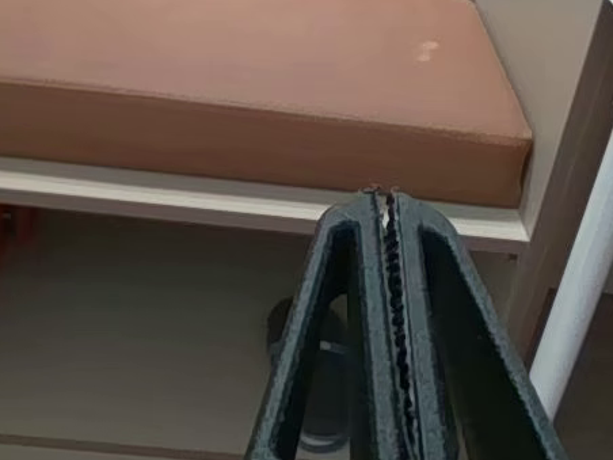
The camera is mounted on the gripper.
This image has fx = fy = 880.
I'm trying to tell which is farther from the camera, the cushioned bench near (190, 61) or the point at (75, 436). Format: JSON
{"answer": "point at (75, 436)"}
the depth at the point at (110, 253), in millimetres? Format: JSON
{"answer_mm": 1316}
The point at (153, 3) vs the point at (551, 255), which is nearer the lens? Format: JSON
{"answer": "point at (551, 255)"}
